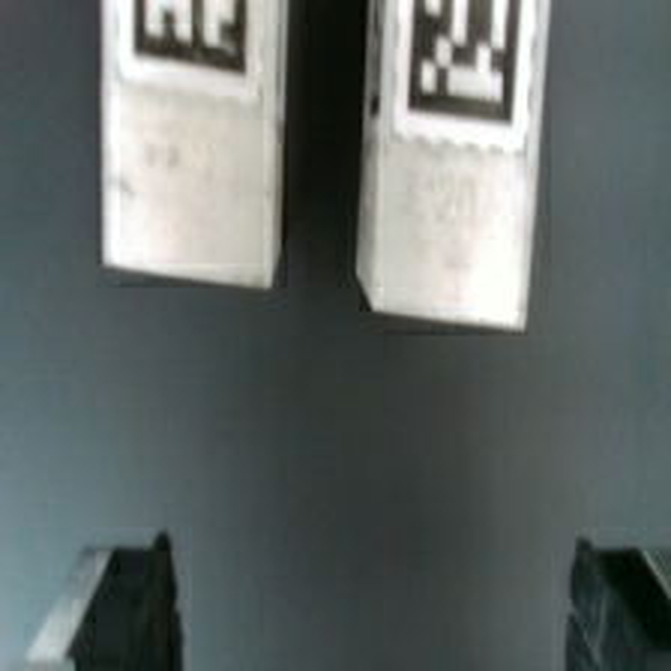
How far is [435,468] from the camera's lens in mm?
127

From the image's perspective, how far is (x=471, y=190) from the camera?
89 mm

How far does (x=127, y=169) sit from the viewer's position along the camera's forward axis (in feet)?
0.276

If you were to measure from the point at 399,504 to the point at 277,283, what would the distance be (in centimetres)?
4.7

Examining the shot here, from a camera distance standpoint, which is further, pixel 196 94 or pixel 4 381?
pixel 4 381

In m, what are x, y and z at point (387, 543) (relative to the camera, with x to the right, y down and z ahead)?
(0.013, 0.032, 0.128)

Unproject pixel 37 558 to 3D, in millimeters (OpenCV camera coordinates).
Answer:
(-78, 33, 122)

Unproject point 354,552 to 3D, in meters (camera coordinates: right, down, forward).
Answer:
(0.004, 0.034, 0.127)

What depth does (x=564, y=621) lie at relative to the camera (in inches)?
5.26

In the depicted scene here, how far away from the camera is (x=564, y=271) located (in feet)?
0.406

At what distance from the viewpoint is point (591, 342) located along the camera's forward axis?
126mm

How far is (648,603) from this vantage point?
7.0cm

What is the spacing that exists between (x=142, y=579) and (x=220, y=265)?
0.107 feet

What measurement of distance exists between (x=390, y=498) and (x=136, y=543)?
6.7cm

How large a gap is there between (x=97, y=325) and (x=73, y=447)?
0.019 m

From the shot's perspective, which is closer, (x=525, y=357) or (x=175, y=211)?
(x=175, y=211)

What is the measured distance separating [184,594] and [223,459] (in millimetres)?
23

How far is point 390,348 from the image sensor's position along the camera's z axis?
123mm

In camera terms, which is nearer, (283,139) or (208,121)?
(208,121)

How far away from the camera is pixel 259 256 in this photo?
8.7cm

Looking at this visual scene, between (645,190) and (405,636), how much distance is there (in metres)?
0.092
